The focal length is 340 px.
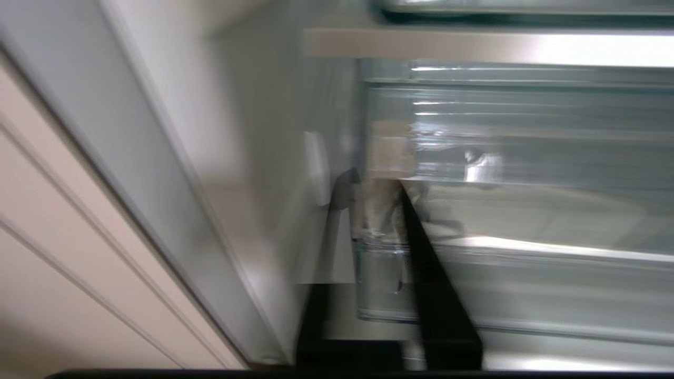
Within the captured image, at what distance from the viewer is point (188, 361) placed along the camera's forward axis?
1.067ft

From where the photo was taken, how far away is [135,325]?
0.884 feet

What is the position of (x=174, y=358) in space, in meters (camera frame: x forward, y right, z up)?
(0.324, -0.157, -0.164)

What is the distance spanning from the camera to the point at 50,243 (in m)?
0.187

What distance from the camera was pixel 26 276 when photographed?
0.220m

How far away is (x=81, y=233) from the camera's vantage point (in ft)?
0.582

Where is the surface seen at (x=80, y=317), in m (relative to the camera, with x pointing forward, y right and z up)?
(0.266, -0.202, -0.103)

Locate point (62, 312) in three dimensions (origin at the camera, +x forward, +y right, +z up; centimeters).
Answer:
(26.3, -21.5, -9.8)

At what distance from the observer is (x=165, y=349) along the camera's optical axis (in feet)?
1.009

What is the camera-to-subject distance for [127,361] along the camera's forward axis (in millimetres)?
344

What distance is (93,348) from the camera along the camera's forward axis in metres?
0.323

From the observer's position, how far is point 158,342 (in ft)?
0.966
